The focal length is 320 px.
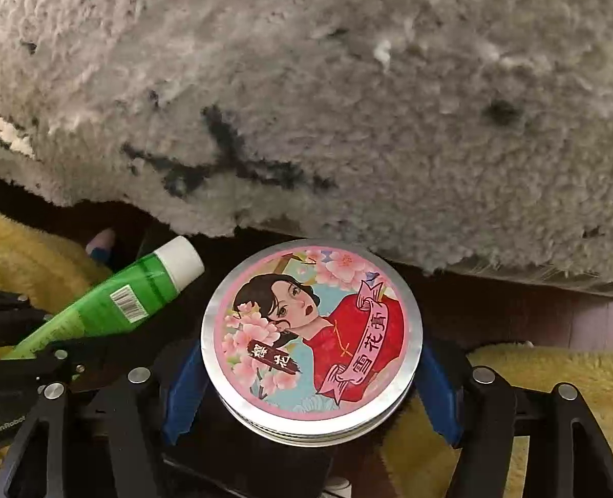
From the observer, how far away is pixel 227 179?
0.128 metres

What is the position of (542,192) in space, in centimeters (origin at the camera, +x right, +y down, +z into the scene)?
(7.0, -1.6, 7.4)

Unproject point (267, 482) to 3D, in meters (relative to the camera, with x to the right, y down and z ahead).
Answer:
(-0.028, 0.166, 0.178)

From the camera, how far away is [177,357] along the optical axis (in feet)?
0.280

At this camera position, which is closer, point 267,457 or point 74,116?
point 74,116

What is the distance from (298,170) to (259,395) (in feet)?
0.235

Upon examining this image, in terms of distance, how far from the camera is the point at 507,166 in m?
0.071

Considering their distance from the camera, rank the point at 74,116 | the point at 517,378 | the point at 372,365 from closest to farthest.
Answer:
the point at 372,365
the point at 74,116
the point at 517,378

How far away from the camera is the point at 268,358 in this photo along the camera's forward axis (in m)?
0.085

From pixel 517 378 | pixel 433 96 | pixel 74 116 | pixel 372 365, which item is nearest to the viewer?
pixel 433 96

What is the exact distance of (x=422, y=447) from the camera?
21.0 cm

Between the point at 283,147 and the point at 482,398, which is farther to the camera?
the point at 283,147

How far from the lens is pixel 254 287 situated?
0.100 meters

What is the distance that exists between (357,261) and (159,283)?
0.110 metres

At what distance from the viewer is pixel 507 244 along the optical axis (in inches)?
4.06

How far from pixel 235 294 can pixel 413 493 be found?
22.7cm

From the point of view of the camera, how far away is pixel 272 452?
18.6 cm

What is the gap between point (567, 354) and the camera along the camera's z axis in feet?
0.514

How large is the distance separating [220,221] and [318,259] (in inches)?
3.32

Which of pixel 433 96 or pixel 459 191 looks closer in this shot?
pixel 433 96

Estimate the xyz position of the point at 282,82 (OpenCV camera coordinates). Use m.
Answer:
(-0.006, -0.042, 0.071)

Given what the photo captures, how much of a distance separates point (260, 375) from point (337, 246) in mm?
50

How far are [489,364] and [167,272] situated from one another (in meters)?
0.237
